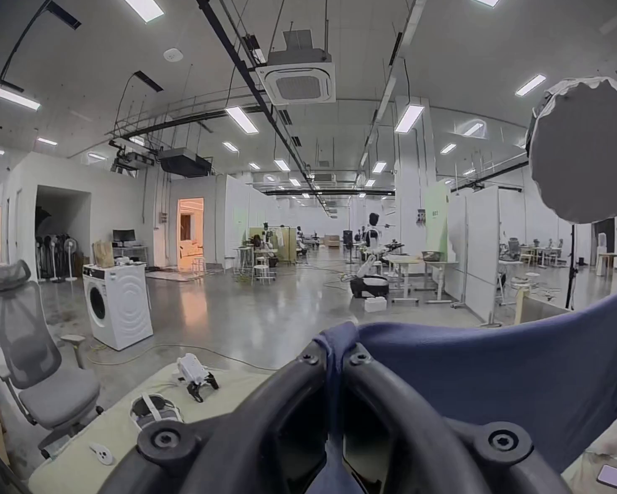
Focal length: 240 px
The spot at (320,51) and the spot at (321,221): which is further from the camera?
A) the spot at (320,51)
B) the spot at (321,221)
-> B)
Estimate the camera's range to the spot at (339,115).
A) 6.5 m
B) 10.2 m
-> A)
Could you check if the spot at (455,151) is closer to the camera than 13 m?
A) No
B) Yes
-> B)
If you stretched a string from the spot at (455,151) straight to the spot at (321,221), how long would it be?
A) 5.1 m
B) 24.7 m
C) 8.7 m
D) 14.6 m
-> A)
